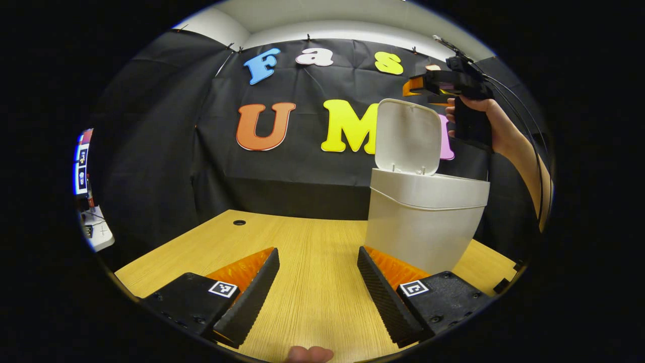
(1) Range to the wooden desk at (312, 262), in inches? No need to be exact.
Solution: 14 inches
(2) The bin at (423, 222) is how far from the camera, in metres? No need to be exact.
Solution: 0.16 metres
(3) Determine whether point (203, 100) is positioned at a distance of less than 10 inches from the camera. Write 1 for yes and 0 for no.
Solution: 0
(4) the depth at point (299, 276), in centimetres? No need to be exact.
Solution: 30 centimetres
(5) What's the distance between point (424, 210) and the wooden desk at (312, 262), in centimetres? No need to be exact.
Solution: 30 centimetres
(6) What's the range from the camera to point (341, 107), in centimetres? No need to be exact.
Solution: 64 centimetres
